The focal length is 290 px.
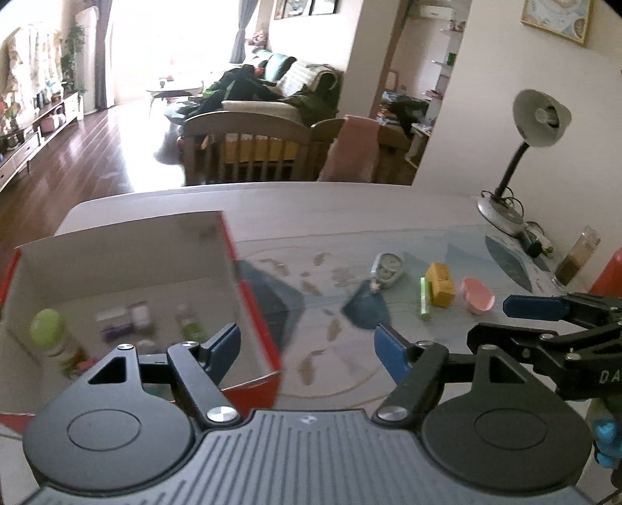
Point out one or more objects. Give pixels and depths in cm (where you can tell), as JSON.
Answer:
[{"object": "desk lamp", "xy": [537, 121], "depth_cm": 45.8}, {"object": "red-edged cardboard box", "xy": [194, 252], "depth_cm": 34.7}, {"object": "green stick", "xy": [425, 299], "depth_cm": 41.4}, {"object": "grey correction-tape dispenser", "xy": [389, 268], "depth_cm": 45.2}, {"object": "jar", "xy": [575, 256]}, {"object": "yellow block", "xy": [441, 286], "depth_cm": 41.7}]

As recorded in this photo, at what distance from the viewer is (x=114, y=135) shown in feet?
8.13

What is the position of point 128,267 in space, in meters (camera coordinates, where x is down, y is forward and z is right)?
(0.008, 0.317, -0.223)

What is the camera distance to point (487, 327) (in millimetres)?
141

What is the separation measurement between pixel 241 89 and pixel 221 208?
177.5 centimetres

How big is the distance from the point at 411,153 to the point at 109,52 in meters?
4.54

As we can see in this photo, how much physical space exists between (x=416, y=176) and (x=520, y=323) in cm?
108.1

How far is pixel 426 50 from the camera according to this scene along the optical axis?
3.45 m

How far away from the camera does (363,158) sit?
3.714 feet

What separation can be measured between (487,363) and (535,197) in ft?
3.50

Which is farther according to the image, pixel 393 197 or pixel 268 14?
pixel 268 14

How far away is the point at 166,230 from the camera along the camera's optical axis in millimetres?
311

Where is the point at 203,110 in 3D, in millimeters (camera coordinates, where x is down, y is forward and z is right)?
(-1106, 1849, -768)

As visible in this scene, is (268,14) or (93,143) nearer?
(93,143)

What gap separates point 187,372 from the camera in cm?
8.0

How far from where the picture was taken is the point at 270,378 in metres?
0.20

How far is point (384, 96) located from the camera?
3.29 metres

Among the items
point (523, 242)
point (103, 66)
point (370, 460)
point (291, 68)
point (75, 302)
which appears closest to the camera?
point (370, 460)
